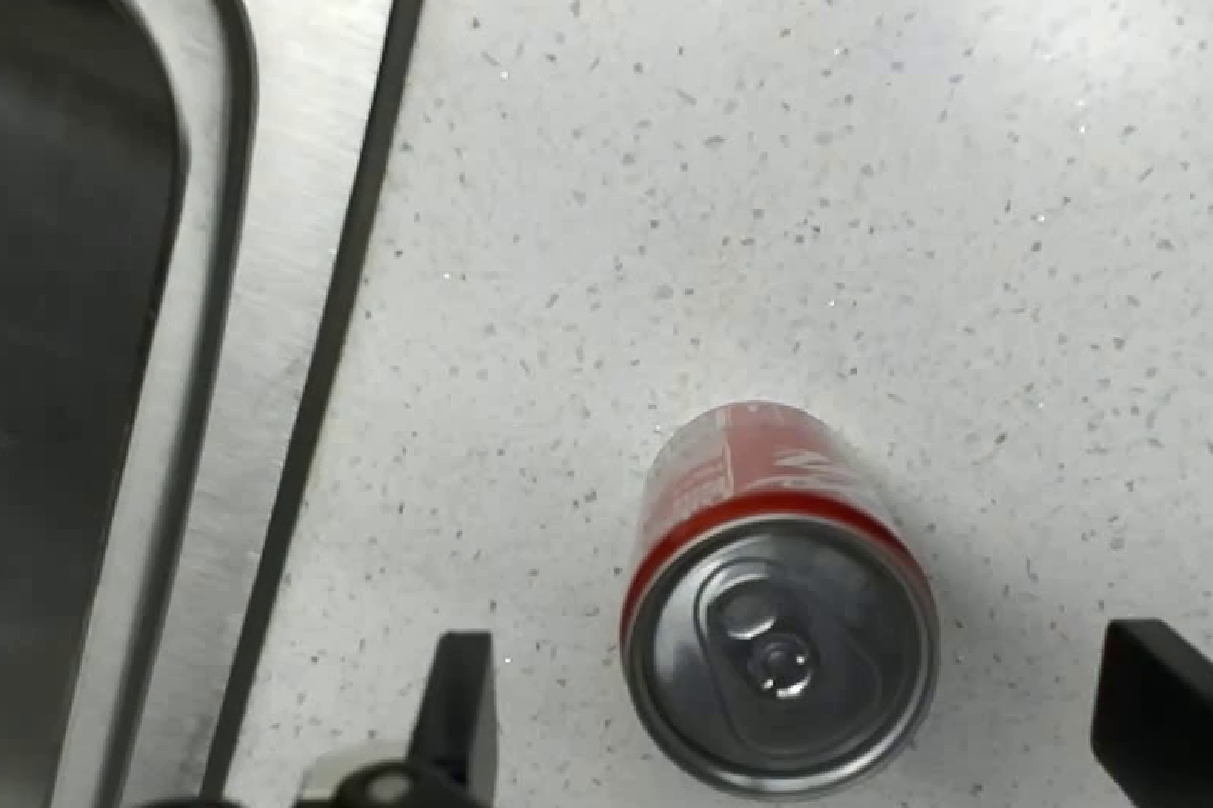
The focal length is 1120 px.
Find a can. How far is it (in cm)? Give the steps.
Pixel: (776, 605)
Edge pixels: (632, 575), (936, 631)
Size in the image = √((936 - 632)² + (631 - 575)²) = 309 px
Physical size ≈ 5.3 cm
Distance from the camera = focal length · physical size / size in the image = 1120 · 5.3 / 309 = 19.2 cm
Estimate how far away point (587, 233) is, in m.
0.278
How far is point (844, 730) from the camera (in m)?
0.196
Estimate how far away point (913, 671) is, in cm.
19.3
